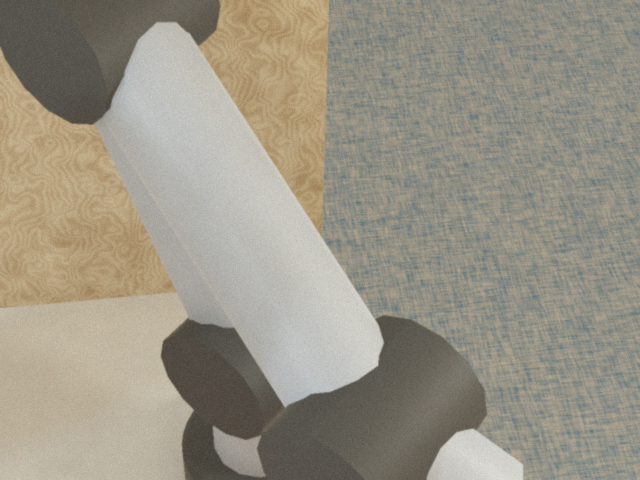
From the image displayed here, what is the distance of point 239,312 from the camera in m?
0.59

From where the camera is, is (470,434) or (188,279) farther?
(188,279)

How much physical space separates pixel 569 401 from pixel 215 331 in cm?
126.4

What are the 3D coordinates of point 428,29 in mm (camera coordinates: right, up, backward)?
(225, 437, -2501)

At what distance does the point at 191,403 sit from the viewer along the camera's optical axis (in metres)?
0.73

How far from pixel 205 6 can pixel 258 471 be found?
311 millimetres

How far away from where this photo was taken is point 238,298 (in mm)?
584

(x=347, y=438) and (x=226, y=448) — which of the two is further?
(x=226, y=448)

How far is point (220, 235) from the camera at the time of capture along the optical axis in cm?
58.2

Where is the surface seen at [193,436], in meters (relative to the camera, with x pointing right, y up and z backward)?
(-0.084, -0.131, -0.802)

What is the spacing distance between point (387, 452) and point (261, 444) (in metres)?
0.07

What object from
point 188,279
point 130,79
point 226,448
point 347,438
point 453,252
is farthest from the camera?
point 453,252

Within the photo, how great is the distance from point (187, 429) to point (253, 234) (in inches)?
10.56

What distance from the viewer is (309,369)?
0.57m

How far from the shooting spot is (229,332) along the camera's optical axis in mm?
685

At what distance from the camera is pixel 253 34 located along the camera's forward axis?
769 millimetres

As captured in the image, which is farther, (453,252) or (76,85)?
(453,252)

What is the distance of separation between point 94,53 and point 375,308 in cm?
142.9

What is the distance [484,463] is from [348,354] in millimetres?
85

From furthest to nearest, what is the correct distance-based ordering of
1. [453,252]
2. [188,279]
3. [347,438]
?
[453,252] → [188,279] → [347,438]

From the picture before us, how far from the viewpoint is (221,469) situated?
2.576ft

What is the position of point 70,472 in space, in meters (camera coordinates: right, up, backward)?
(-0.170, -0.159, -0.822)

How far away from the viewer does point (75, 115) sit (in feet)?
2.02
